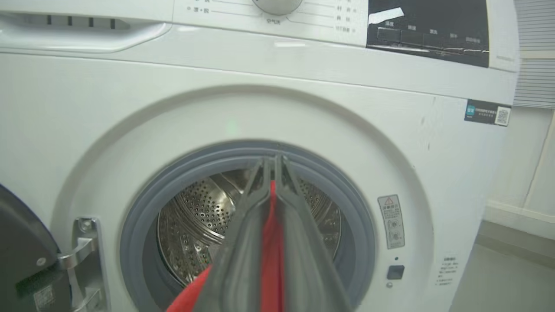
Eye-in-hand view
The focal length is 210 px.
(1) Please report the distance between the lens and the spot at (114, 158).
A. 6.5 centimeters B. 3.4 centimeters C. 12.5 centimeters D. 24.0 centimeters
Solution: D
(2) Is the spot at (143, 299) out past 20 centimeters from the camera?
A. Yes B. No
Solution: A
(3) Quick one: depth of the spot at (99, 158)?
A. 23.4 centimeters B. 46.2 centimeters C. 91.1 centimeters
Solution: A
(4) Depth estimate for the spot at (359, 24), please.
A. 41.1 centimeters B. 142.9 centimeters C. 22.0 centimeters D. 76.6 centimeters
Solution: C
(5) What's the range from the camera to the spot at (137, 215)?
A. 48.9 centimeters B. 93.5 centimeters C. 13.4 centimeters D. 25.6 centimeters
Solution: D
